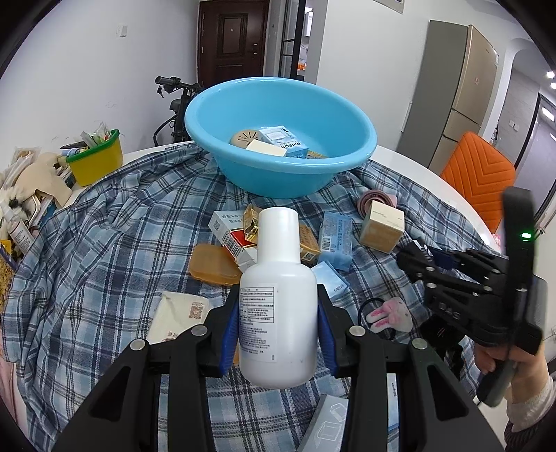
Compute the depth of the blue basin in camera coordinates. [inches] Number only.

11.1

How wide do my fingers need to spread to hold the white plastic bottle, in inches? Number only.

1.5

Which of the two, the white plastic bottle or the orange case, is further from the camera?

orange case

